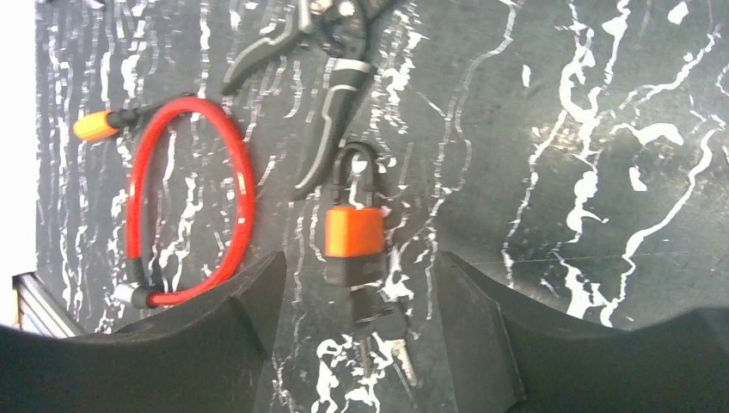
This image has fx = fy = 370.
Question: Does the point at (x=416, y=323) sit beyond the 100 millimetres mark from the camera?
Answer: Yes.

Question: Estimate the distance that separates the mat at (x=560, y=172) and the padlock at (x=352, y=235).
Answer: About 108 millimetres.

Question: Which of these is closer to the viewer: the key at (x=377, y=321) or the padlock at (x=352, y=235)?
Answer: The padlock.

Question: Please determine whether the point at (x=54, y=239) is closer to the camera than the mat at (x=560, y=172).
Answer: No.

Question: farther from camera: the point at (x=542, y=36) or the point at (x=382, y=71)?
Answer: The point at (x=382, y=71).

